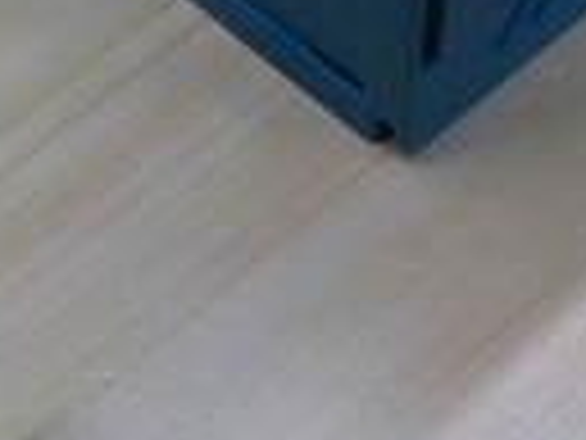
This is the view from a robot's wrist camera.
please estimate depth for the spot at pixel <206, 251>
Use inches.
4.5
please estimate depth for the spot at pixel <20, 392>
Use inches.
4.2
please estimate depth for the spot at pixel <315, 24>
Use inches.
4.7
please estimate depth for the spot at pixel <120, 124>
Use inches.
5.0
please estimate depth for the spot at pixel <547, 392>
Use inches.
4.1
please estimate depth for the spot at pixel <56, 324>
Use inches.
4.4
